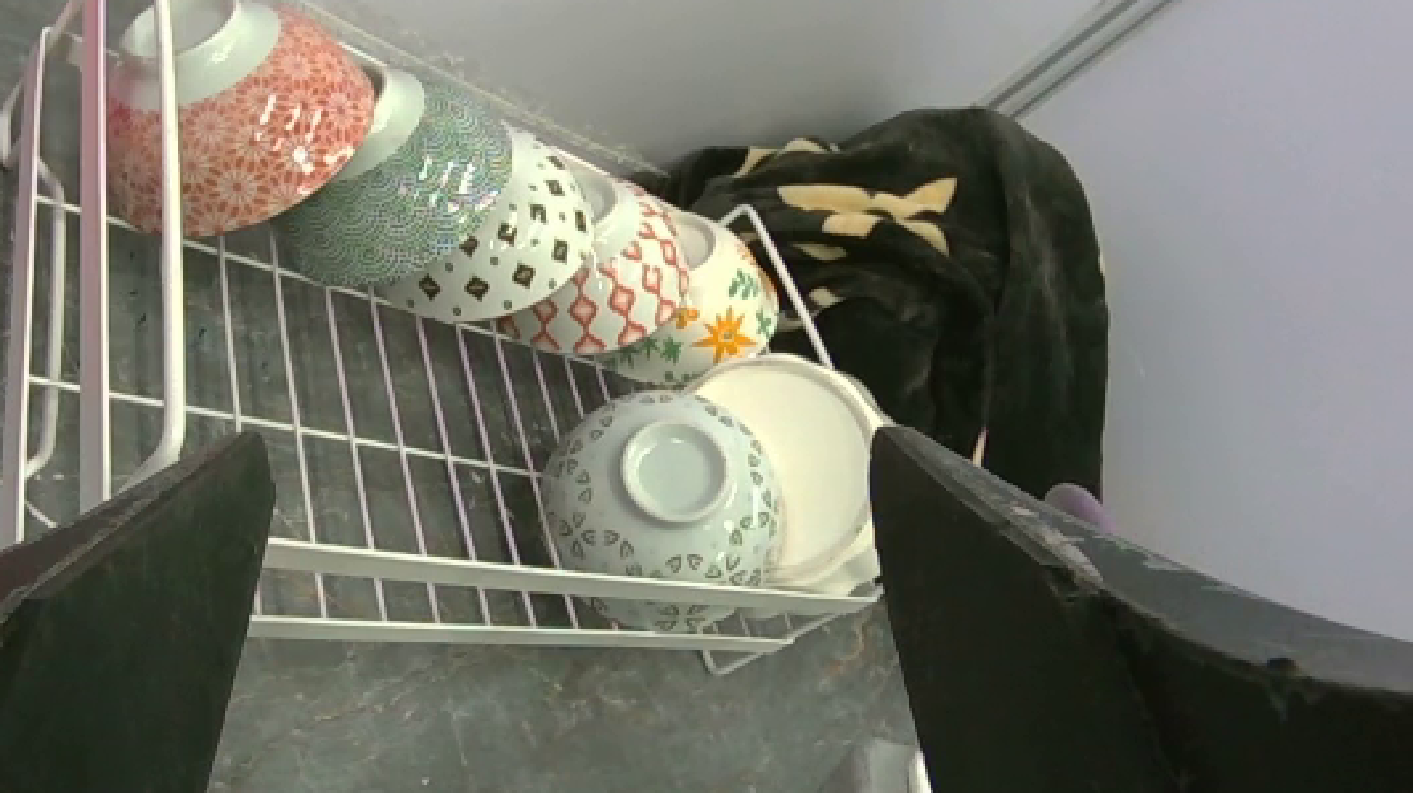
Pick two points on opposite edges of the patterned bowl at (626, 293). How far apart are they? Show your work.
True size ≈ 9.3 cm
Opposite edges: (569, 352), (651, 197)
Apparent size = sqrt((651 - 569)^2 + (352 - 197)^2) = 175 px
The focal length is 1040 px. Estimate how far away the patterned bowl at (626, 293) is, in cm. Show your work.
Distance = focal length * true size / apparent size = 1040 * 9.3 / 175 = 55.3 cm
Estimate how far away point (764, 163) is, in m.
0.856
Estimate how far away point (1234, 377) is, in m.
0.784
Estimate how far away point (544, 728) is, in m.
0.469
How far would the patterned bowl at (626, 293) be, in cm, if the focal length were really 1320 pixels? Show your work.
Distance = focal length * true size / apparent size = 1320 * 9.3 / 175 = 70.1 cm
